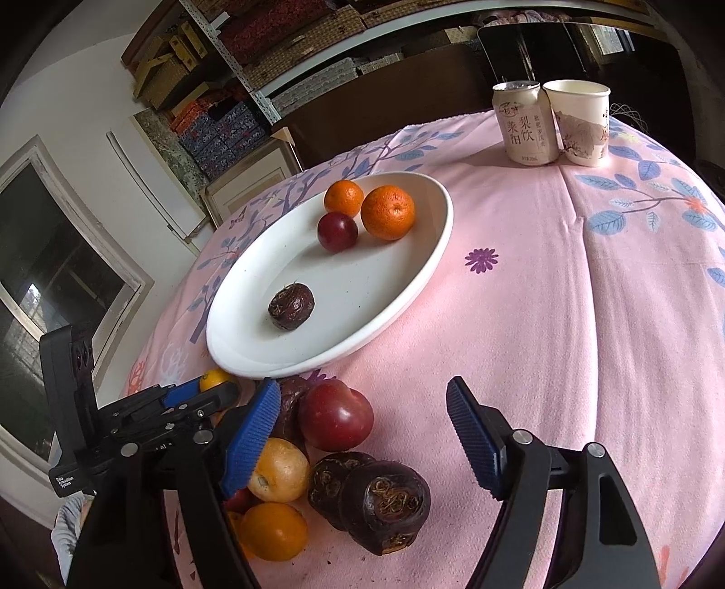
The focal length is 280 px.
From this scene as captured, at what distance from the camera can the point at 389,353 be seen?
177 millimetres

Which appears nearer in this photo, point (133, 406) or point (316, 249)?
point (133, 406)

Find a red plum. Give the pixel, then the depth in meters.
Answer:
[335,422], 0.128 meters

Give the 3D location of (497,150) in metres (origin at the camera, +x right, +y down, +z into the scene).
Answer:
(0.165, -0.197, 0.277)

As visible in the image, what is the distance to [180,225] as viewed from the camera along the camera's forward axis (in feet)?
3.99

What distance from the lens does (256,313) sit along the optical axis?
0.27 metres

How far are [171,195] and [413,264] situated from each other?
153.5cm

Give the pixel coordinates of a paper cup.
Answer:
(580,120)

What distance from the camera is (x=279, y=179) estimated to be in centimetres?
111.5

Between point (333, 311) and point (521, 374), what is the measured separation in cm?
14.2

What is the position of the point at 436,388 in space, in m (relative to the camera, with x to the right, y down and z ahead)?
(0.040, 0.044, 0.148)

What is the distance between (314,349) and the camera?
197 millimetres

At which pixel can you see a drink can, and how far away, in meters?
(526, 123), 0.194 meters

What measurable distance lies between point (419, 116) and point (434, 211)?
3.017 feet

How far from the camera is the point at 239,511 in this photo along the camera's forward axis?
0.13 m

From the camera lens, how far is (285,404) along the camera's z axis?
5.75 inches

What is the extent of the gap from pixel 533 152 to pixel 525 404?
24.9 cm

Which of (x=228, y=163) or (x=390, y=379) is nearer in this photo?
(x=390, y=379)

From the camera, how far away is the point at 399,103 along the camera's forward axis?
833 mm

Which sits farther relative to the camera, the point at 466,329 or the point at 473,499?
the point at 466,329
